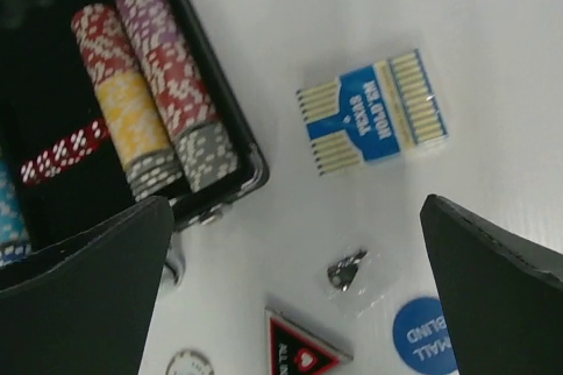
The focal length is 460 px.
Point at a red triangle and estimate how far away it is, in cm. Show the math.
Location: (301, 358)
Endpoints: (270, 358), (346, 355)
Size in the image = √((346 - 270)² + (358 - 355)²) = 76 px
Physical size ≈ 5.4 cm
Depth = focal length × physical size / size in the image = 460 × 5.4 / 76 = 32.7 cm
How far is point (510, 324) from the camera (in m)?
0.089
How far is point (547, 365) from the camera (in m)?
0.076
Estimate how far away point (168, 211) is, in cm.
14.8
